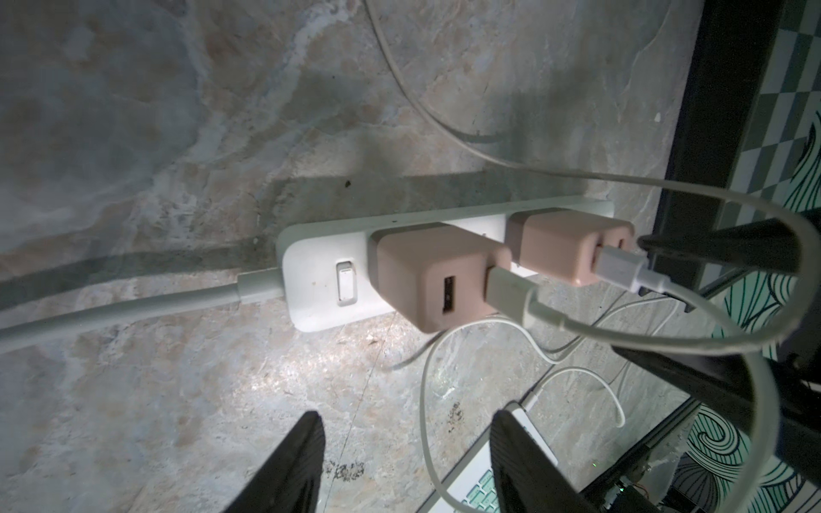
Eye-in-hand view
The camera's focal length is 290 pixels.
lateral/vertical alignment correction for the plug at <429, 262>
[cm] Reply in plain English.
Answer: In its own frame, the gripper should go toward the plug at <429, 262> by 0.8cm to the right and 4.6cm up.
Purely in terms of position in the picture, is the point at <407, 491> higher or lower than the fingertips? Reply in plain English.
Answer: The point at <407, 491> is lower in the picture.
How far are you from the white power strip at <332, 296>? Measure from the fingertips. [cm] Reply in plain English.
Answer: From the end effector fingertips to the white power strip at <332, 296> it is 5.3cm.
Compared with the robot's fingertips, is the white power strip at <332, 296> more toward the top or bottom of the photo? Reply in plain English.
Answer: The white power strip at <332, 296> is closer to the top edge than the robot's fingertips.
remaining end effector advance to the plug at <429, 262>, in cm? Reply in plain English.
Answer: The axial distance from the jaws to the plug at <429, 262> is 1.9cm.
